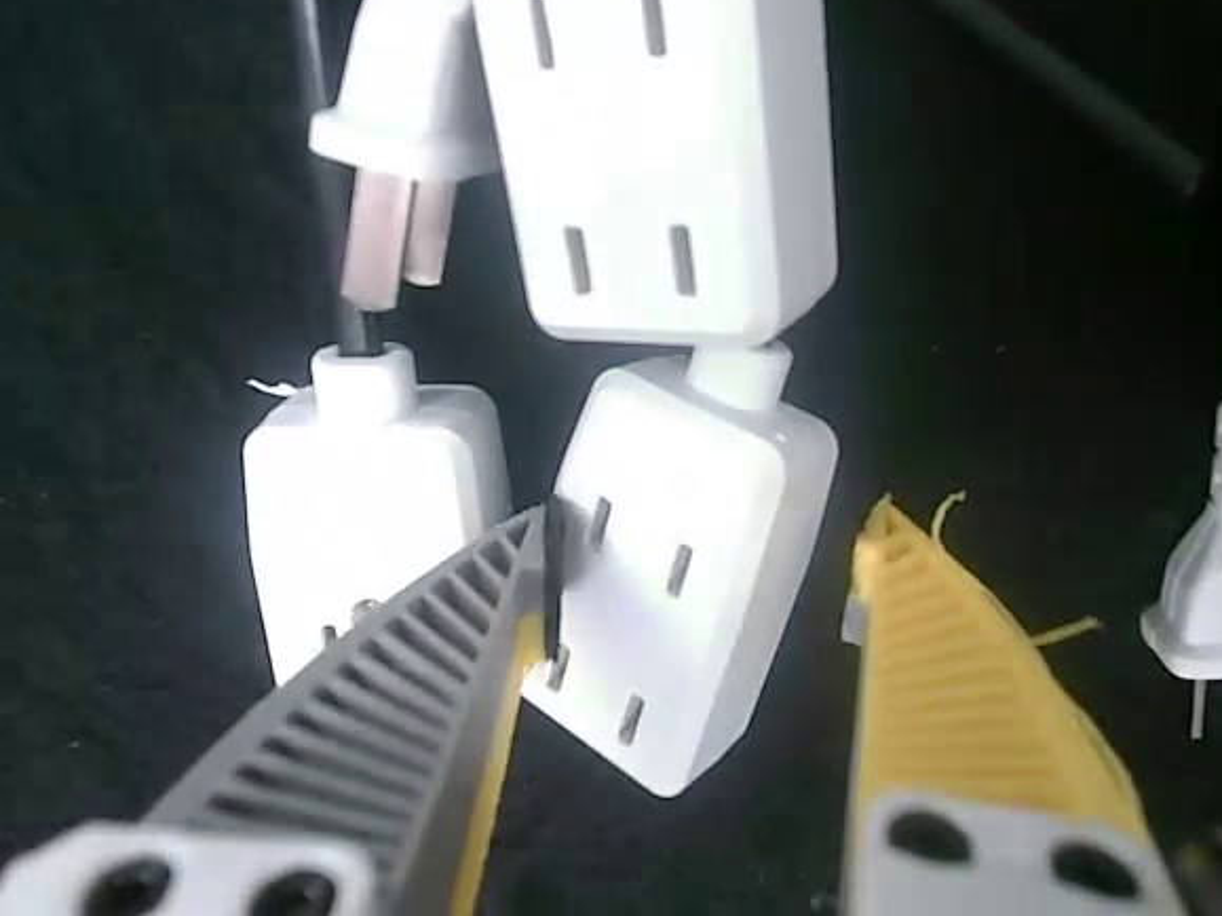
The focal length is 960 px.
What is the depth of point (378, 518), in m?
0.11
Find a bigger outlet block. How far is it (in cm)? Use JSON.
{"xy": [653, 117], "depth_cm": 8.6}
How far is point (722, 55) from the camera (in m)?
0.08
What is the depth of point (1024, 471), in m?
0.13
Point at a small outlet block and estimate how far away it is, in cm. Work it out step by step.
Location: (697, 623)
Edge pixels: (576, 518), (794, 598)
Apparent size = √((794 - 576)² + (598 - 518)²) = 232 px
True size ≈ 2.8 cm
Distance from the camera = focal length × true size / apparent size = 960 × 2.8 / 232 = 11.6 cm
